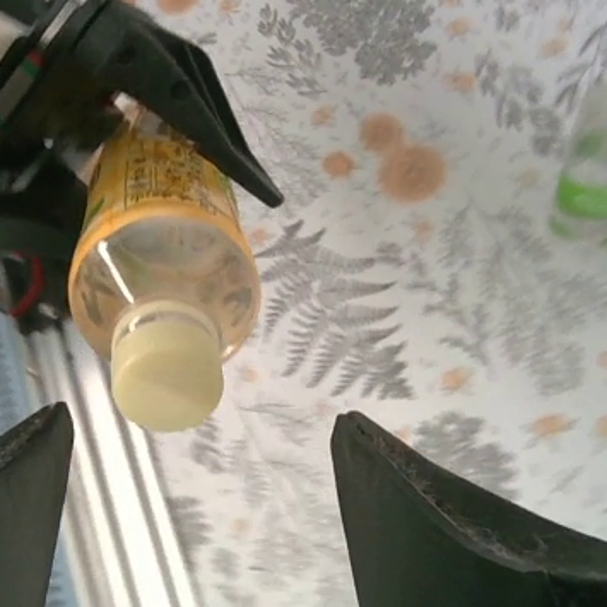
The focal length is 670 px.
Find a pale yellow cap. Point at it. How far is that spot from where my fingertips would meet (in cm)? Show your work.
Where the fingertips would meet: pixel (198, 424), depth ≈ 14.9 cm
Pale yellow cap: pixel (168, 366), depth ≈ 18.9 cm
Forward = object depth − fingertip depth = 18.9 − 14.9 = 4.0 cm
Right of the fingertips ≈ -0.9 cm
Down from the fingertips ≈ -1.1 cm
Distance = √(forward² + right² + down²) = √(4.0² + (-0.9)² + (-1.1)²) = 4.2 cm
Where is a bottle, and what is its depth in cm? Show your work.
Position in the image: (161, 238)
Opposite edges: (73, 252), (260, 295)
Apparent size = √((260 − 73)² + (295 − 252)²) = 192 px
Real size ≈ 6.3 cm
Depth = focal length × real size ÷ apparent size = 670 × 6.3 ÷ 192 = 22.0 cm
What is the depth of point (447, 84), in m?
0.495
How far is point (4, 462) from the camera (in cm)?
10.6
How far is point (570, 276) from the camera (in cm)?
43.4
